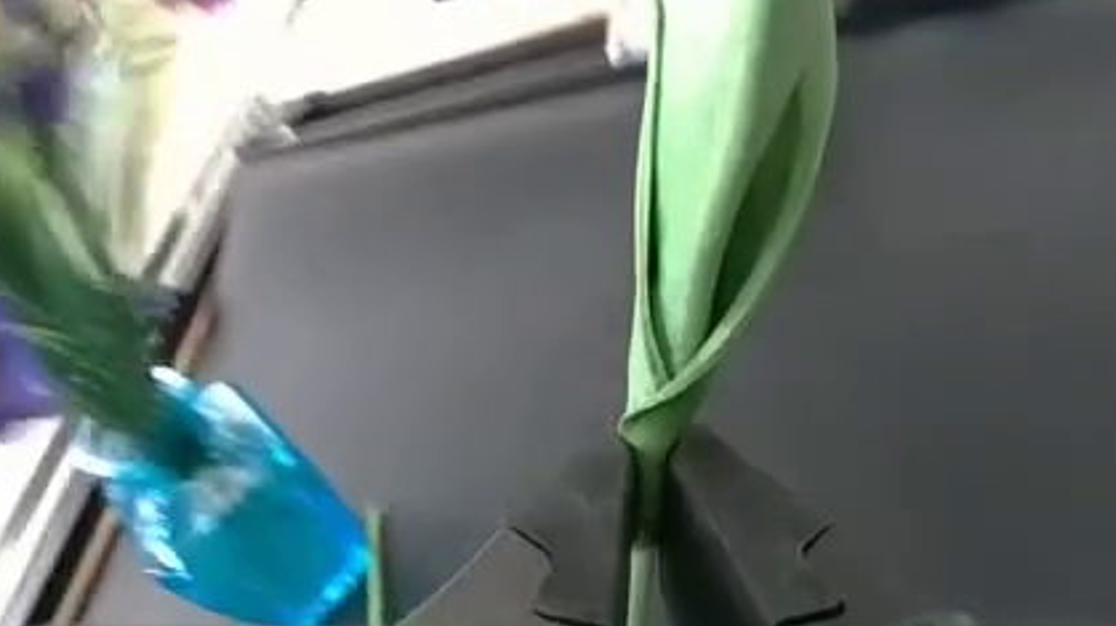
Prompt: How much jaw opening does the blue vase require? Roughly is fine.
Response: 0.07 metres.

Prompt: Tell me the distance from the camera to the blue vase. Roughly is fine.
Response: 0.32 metres.

